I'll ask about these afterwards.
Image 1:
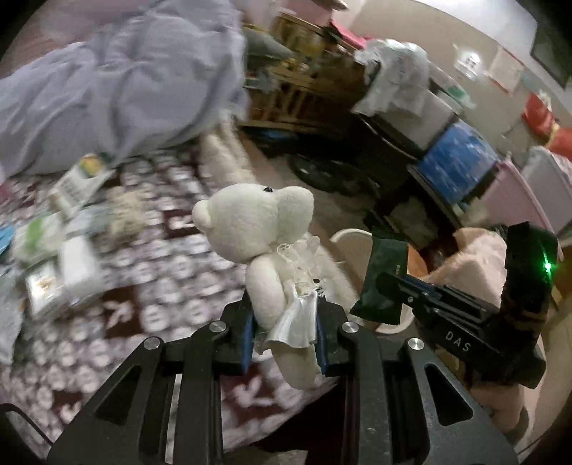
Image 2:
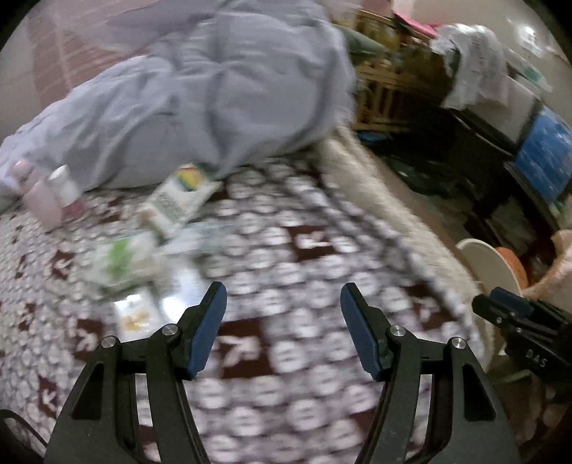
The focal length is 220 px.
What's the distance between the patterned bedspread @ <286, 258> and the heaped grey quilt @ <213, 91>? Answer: 24.0 centimetres
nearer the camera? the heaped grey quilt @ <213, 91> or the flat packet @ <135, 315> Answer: the flat packet
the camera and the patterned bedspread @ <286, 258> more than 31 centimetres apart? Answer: no
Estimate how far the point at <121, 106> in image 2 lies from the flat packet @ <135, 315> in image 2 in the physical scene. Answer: 30.1 centimetres
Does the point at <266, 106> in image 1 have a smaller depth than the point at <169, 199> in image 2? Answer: no
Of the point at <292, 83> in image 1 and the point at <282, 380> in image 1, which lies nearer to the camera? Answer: the point at <282, 380> in image 1
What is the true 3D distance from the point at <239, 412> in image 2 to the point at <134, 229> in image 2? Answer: 27.4 centimetres
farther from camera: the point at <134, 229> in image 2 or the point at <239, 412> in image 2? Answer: the point at <134, 229> in image 2
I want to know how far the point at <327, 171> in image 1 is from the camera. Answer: 136.8 centimetres
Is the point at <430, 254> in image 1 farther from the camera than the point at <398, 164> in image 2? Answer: no
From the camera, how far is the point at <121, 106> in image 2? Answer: 23.2 centimetres
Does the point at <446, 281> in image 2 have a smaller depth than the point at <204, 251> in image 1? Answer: yes
